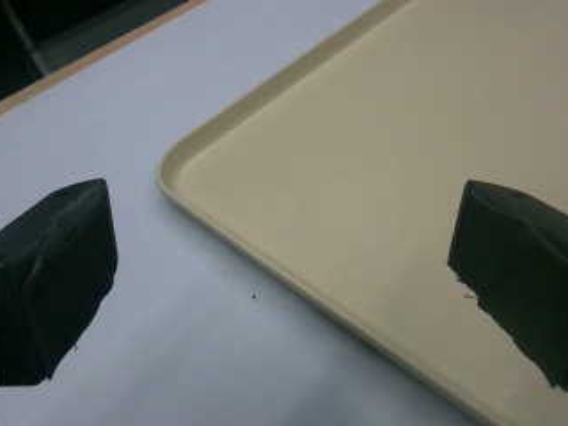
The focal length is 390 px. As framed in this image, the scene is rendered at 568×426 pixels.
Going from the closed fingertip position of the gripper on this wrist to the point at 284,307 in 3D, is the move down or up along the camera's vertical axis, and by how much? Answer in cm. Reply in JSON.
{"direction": "down", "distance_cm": 3.7}

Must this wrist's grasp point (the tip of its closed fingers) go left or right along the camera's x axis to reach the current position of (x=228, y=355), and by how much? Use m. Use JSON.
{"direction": "left", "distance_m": 0.023}

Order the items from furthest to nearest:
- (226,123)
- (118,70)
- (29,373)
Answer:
(118,70) → (226,123) → (29,373)

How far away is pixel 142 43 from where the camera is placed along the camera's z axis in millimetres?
406

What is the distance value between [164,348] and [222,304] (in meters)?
0.030

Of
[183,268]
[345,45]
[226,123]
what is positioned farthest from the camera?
[345,45]

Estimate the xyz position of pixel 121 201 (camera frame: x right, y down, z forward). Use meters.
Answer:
(-0.097, -0.007, 0.224)

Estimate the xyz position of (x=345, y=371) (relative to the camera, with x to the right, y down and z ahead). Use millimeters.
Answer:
(21, 56, 137)

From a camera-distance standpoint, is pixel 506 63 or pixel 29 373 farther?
pixel 506 63

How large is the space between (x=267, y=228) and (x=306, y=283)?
0.123 feet

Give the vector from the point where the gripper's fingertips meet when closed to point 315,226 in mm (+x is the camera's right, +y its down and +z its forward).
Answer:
(13, 4, 72)

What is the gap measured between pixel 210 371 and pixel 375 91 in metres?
0.198

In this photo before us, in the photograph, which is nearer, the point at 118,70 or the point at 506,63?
the point at 506,63

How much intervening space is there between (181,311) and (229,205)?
6.3cm

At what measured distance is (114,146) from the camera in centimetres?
26.9

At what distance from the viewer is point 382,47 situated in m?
0.294

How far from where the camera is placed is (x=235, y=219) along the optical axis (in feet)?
0.639

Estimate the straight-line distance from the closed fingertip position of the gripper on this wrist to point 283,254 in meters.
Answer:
0.065

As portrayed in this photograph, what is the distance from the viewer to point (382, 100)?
24.6cm

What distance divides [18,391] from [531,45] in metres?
0.345

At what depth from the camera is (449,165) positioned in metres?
0.198

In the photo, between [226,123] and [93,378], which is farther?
[226,123]

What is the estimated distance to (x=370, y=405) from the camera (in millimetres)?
128

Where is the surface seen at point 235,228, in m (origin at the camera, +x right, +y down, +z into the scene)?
(-0.024, 0.007, 0.191)

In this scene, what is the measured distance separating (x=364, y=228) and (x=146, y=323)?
0.106 m

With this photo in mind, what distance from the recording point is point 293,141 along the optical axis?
0.232 meters

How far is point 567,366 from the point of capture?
0.069 metres
